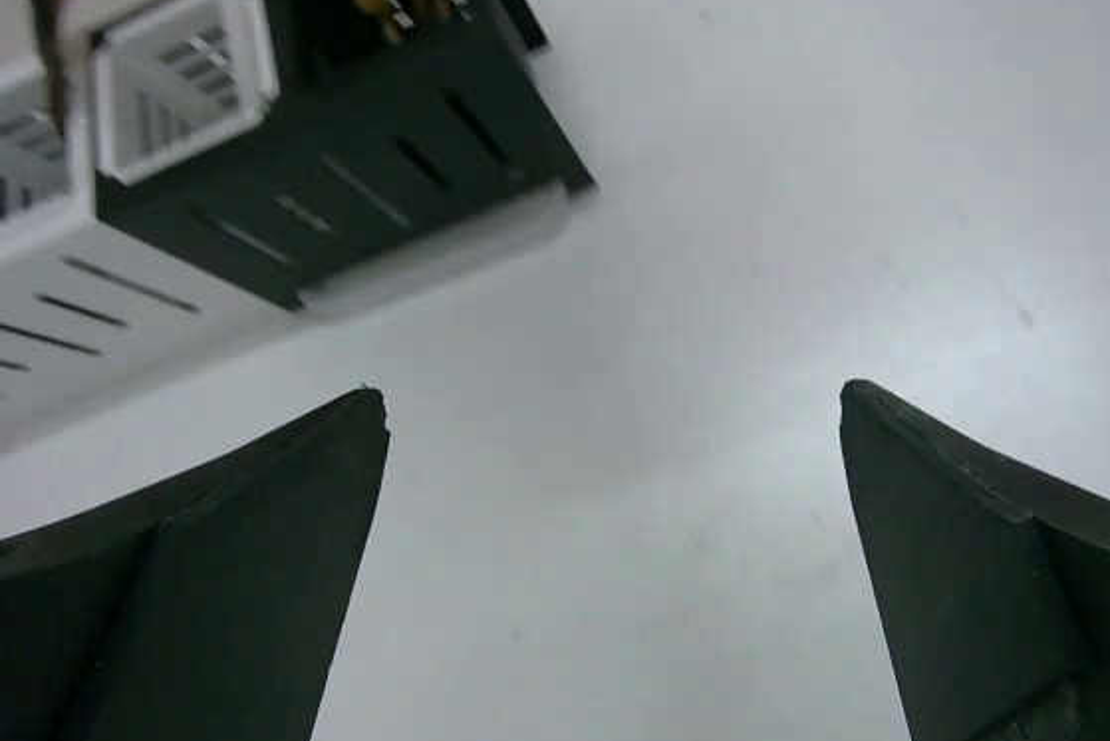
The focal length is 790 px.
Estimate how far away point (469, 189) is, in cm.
38.1
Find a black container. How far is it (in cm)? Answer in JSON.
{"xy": [386, 144], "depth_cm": 33.2}
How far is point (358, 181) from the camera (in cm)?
34.8
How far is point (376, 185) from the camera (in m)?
0.355
